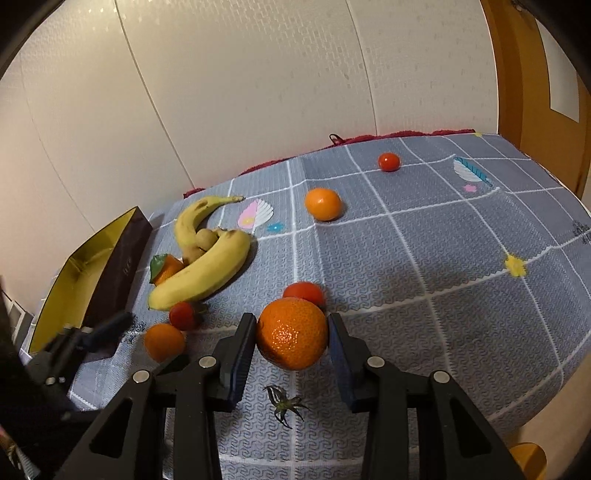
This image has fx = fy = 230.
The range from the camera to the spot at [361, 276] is 18.0 centimetres.
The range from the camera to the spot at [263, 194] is 32.4 centimetres.
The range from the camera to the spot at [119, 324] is 14.5 centimetres.
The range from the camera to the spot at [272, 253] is 22.7 centimetres.
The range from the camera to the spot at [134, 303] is 23.5 centimetres.
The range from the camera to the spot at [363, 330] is 14.8 centimetres.
